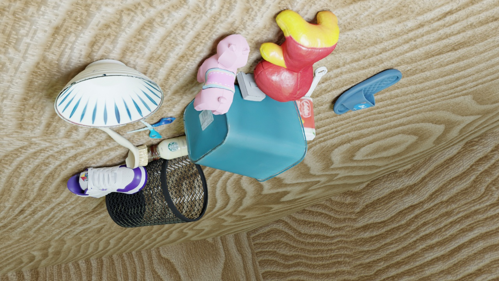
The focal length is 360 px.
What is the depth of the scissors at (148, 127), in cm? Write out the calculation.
Opposite edges: (127, 132), (175, 118)
Real size across the line of sight ≈ 12.4 cm
Apparent size = sqrt((175 - 127)^2 + (132 - 118)^2) = 50 px
Depth = focal length * real size / apparent size = 360 * 12.4 / 50 = 89.3 cm
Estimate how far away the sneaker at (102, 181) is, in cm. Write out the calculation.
Opposite edges: (66, 185), (147, 177)
Real size across the line of sight ≈ 22.5 cm
Apparent size = sqrt((147 - 66)^2 + (185 - 177)^2) = 81 px
Depth = focal length * real size / apparent size = 360 * 22.5 / 81 = 100.0 cm
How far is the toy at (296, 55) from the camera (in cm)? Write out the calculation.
Opposite edges: (324, 11), (277, 101)
Real size across the line of sight ≈ 20.0 cm
Apparent size = sqrt((324 - 277)^2 + (101 - 11)^2) = 102 px
Depth = focal length * real size / apparent size = 360 * 20.0 / 102 = 70.6 cm
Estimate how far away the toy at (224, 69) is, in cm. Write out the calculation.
Opposite edges: (234, 34), (206, 110)
Real size across the line of sight ≈ 14.9 cm
Apparent size = sqrt((234 - 206)^2 + (110 - 34)^2) = 81 px
Depth = focal length * real size / apparent size = 360 * 14.9 / 81 = 66.2 cm
